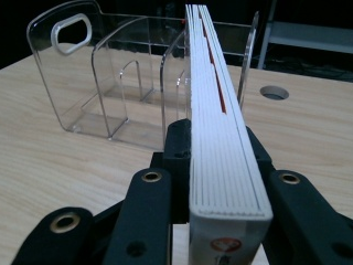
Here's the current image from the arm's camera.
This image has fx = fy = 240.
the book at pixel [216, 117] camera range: 8.8 centimeters.
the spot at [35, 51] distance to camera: 28.1 centimeters.
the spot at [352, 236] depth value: 5.1 centimeters.
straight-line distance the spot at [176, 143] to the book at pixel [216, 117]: 1.8 centimeters.
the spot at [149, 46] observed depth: 37.8 centimeters.
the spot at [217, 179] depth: 6.6 centimeters.
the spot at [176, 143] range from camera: 9.1 centimeters.
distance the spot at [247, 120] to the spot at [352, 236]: 31.3 centimeters.
